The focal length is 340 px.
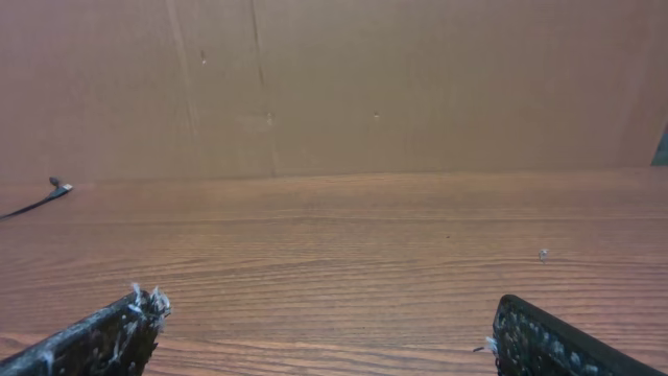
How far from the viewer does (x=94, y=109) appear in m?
0.639

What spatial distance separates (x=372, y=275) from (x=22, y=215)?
61.4 cm

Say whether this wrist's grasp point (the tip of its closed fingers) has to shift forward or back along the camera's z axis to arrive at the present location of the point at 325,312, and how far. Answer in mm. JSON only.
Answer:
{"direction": "forward", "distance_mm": 242}

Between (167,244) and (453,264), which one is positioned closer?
(453,264)

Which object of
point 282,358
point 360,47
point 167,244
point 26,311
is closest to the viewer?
point 282,358

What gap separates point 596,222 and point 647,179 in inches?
7.89

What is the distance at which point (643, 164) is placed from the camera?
0.588m

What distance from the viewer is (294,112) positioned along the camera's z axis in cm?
60.6

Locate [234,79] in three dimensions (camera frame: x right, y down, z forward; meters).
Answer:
(-0.169, -0.187, 0.591)

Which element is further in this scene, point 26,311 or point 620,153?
point 620,153

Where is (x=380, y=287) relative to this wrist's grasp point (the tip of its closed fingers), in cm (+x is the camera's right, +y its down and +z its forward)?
(5.3, 7.4, 26.9)

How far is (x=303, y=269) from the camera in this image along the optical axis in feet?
1.311

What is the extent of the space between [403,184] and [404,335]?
31.8 centimetres

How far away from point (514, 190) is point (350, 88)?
1.035ft

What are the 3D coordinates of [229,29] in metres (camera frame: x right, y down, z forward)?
(-0.168, -0.259, 0.556)

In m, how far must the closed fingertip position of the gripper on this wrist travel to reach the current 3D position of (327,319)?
0.253

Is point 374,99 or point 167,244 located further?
point 374,99

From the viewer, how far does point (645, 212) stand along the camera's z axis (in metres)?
0.456

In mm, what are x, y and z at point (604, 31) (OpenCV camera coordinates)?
(416, -235, 510)

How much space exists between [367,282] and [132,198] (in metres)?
0.473

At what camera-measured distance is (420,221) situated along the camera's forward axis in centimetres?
47.4

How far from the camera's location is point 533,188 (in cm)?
54.0

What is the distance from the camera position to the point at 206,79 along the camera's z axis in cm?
59.6

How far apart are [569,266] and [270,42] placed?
1.720 ft

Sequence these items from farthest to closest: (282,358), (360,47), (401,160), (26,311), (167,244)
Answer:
(401,160)
(360,47)
(167,244)
(26,311)
(282,358)

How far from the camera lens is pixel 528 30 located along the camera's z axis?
0.518m

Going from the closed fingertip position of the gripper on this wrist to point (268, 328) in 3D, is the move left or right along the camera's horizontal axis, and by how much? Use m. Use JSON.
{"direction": "left", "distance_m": 0.060}
